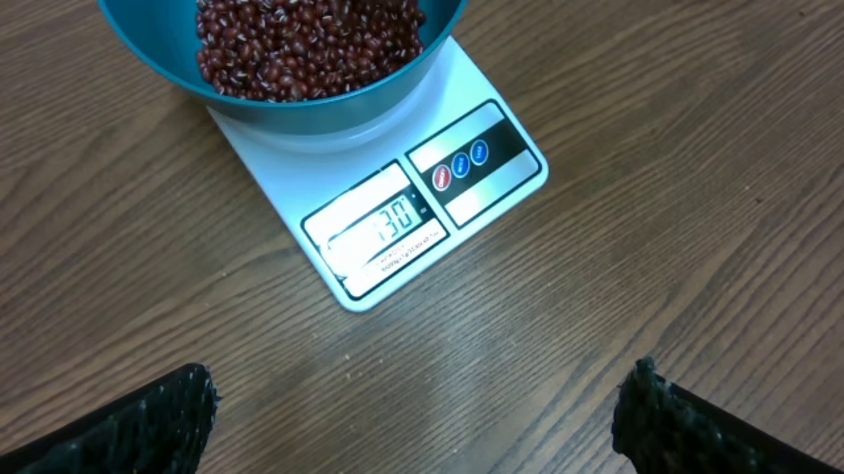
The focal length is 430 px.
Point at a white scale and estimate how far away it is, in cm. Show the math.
Position in the image: (388, 188)
Endpoints: (281, 216), (484, 76)
Apparent size = sqrt((484 - 281)^2 + (216 - 76)^2) = 247 px
True size ≈ 15.1 cm
Depth = focal length * true size / apparent size = 430 * 15.1 / 247 = 26.3 cm
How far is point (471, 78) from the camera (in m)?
0.268
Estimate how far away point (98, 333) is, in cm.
23.8
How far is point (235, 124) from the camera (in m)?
0.239
